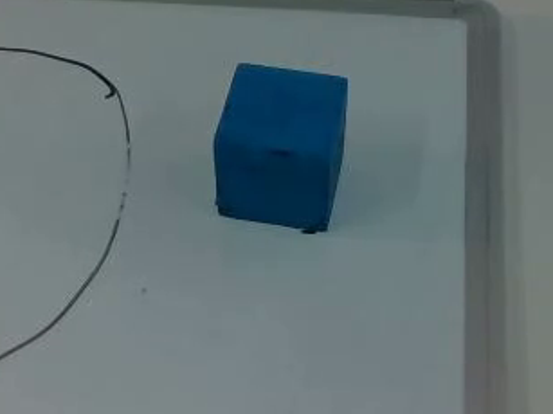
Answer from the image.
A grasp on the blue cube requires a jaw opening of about 5 centimetres.
